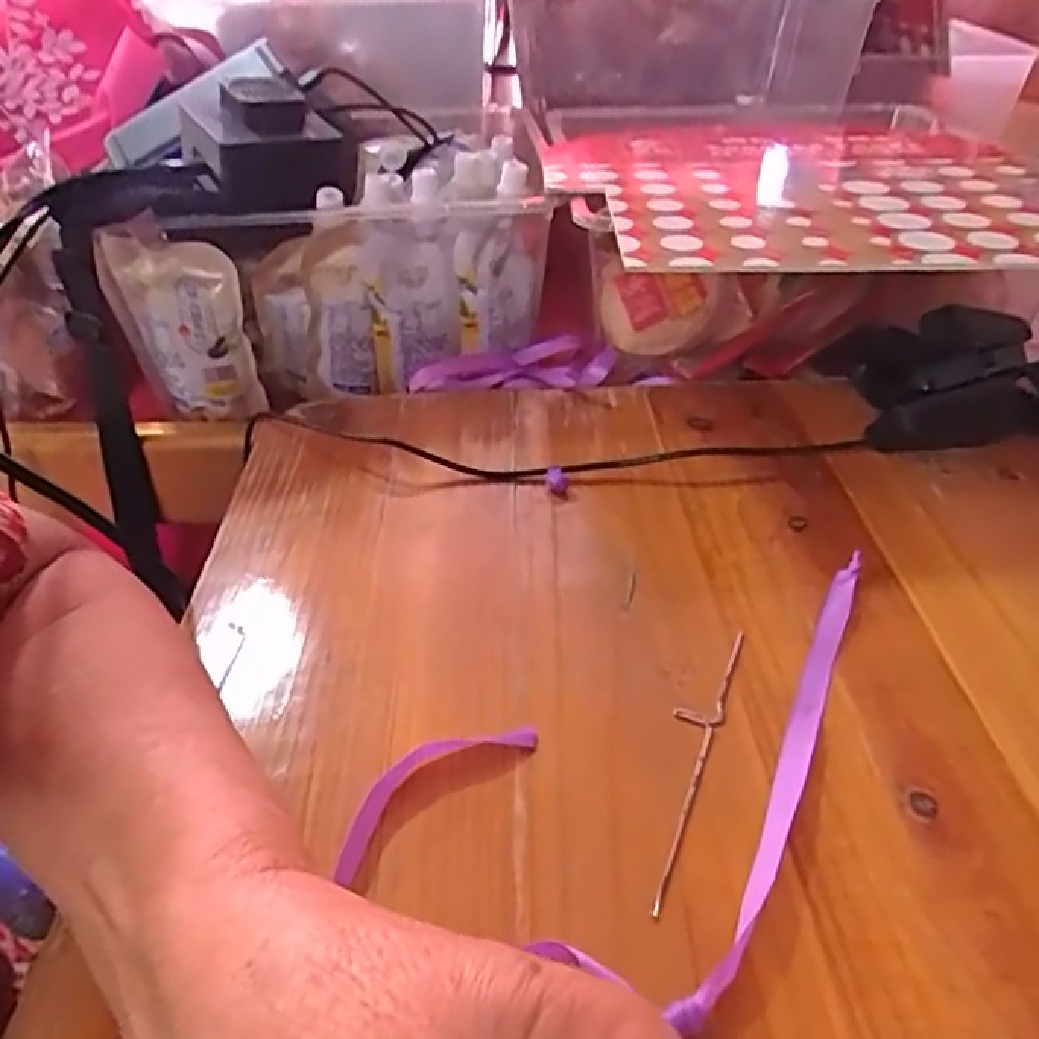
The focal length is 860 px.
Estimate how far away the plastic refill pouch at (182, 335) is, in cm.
54.3
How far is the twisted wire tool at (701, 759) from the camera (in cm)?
29.2
